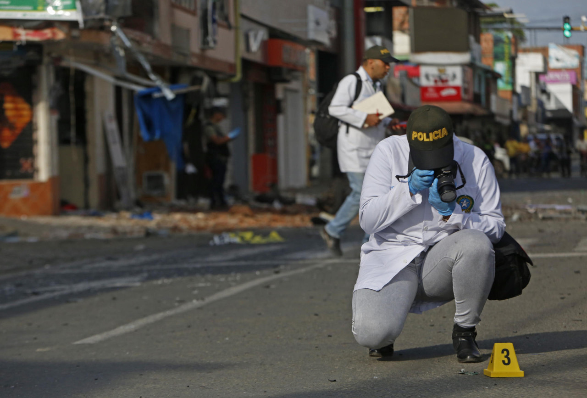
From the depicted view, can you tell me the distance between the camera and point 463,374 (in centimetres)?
405

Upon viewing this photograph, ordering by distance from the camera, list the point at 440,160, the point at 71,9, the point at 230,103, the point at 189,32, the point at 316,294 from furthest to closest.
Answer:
1. the point at 230,103
2. the point at 189,32
3. the point at 71,9
4. the point at 316,294
5. the point at 440,160

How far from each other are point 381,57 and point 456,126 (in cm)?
5268

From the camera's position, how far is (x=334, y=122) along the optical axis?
8.23 metres

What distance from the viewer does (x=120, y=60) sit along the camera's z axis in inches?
647

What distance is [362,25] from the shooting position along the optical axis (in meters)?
37.7

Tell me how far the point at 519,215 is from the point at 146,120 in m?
7.88

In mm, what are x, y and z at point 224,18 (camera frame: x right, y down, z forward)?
(-1844, -4861, 24203)

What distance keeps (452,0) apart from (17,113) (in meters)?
46.3

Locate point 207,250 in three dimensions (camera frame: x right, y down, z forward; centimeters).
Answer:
(-107, 64, 1124)

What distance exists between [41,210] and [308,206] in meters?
5.39

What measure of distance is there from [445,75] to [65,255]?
43.2 m

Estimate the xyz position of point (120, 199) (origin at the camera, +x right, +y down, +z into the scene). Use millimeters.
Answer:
(-3581, 19, 18609)

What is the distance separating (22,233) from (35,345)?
26.4ft

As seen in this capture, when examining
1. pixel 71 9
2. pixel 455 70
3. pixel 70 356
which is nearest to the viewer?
pixel 70 356

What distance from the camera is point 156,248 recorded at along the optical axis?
11.8 m

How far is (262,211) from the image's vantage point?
1716 centimetres

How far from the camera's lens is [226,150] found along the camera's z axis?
1841 cm

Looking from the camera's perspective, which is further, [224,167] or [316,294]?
[224,167]

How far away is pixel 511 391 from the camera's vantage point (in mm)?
3695

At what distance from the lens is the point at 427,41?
5006cm

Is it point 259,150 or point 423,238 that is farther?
point 259,150

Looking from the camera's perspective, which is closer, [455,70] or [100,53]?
[100,53]
